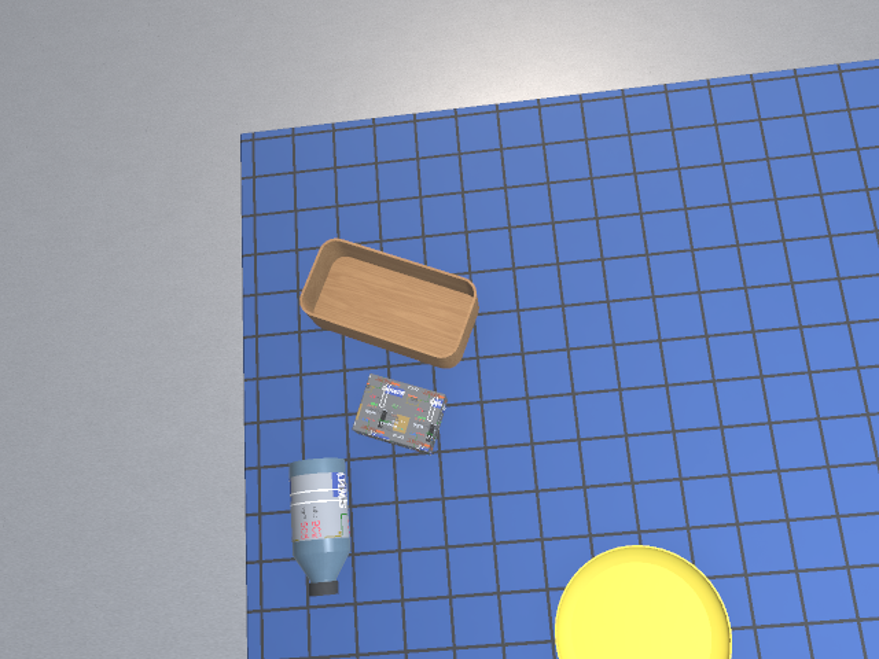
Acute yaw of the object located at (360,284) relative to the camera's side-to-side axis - 20°
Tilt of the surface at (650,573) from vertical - 90°
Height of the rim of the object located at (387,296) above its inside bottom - 51 mm
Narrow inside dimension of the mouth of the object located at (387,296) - 87 mm
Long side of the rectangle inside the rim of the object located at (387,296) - 178 mm
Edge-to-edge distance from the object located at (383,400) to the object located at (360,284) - 32 mm
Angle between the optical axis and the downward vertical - 16°
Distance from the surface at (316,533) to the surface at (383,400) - 153 mm
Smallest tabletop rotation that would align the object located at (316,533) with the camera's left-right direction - 85°
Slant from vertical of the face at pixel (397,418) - 90°
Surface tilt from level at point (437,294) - 1°
